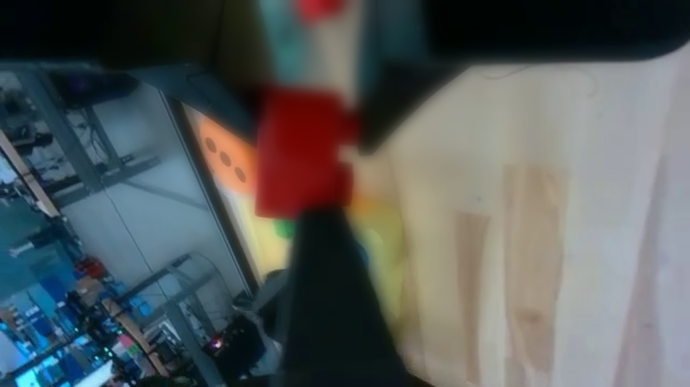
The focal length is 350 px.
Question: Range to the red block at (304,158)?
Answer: around 8.2 centimetres

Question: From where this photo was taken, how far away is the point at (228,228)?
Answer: around 60.3 centimetres

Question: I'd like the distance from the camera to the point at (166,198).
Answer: around 302.1 centimetres

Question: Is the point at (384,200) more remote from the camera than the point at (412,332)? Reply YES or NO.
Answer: NO

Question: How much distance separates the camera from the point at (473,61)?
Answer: around 3.5 centimetres

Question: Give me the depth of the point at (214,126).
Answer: around 32.3 centimetres

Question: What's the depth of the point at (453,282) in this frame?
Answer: around 35.0 centimetres

